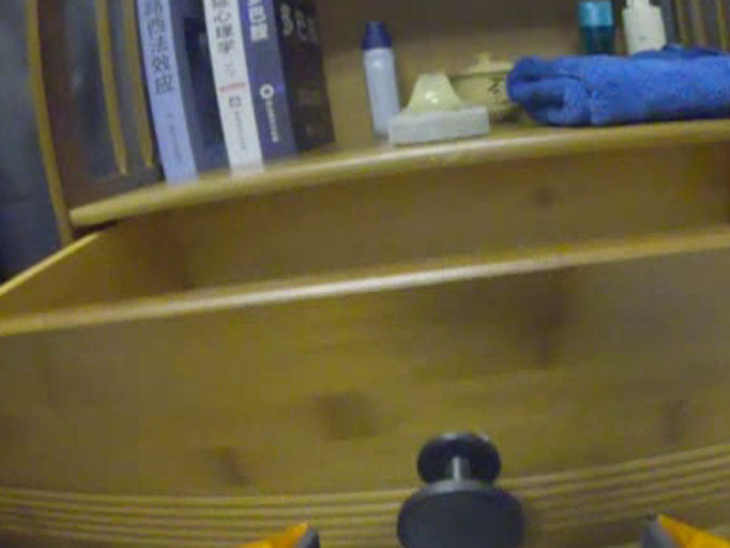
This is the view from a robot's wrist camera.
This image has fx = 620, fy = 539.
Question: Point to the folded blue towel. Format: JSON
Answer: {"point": [647, 86]}

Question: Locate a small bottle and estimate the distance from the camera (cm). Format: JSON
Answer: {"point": [380, 74], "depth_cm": 60}

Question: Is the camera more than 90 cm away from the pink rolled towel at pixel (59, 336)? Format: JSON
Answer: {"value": null}

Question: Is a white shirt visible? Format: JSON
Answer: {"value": false}

